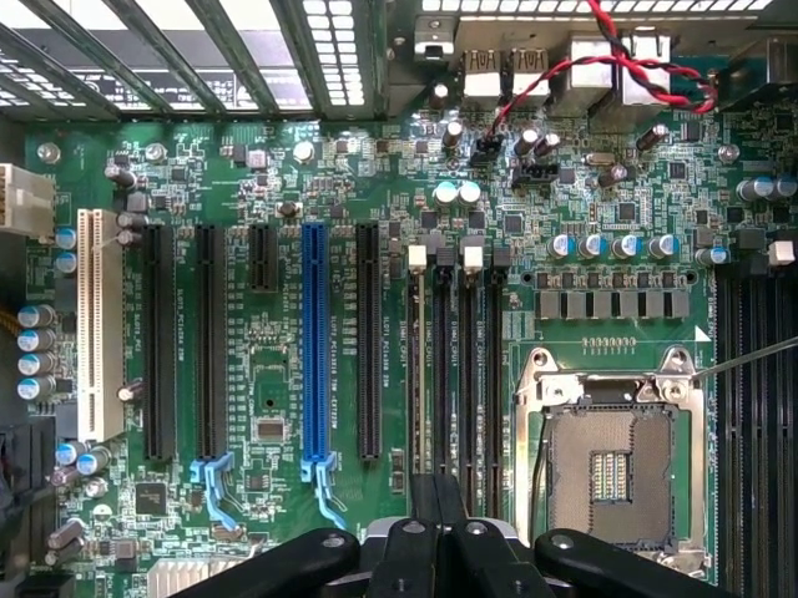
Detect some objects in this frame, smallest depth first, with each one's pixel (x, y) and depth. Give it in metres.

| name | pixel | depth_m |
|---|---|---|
| white PCI slot | [100, 283] | 0.180 |
| silver cylindrical capacitor | [617, 173] | 0.185 |
| silver cylindrical capacitor | [454, 130] | 0.185 |
| silver cylindrical capacitor | [657, 133] | 0.185 |
| silver cylindrical capacitor | [34, 388] | 0.186 |
| silver cylindrical capacitor | [91, 462] | 0.186 |
| silver cylindrical capacitor | [526, 142] | 0.186 |
| silver cylindrical capacitor | [546, 145] | 0.186 |
| black PCIe slot | [368, 253] | 0.187 |
| silver cylindrical capacitor | [121, 177] | 0.187 |
| silver cylindrical capacitor | [41, 363] | 0.187 |
| silver cylindrical capacitor | [43, 315] | 0.188 |
| silver cylindrical capacitor | [624, 247] | 0.189 |
| silver cylindrical capacitor | [559, 246] | 0.189 |
| silver cylindrical capacitor | [662, 247] | 0.189 |
| silver cylindrical capacitor | [72, 530] | 0.189 |
| black RAM slot | [263, 258] | 0.190 |
| silver cylindrical capacitor | [753, 189] | 0.190 |
| black PCIe slot | [211, 353] | 0.191 |
| black PCIe slot | [157, 320] | 0.191 |

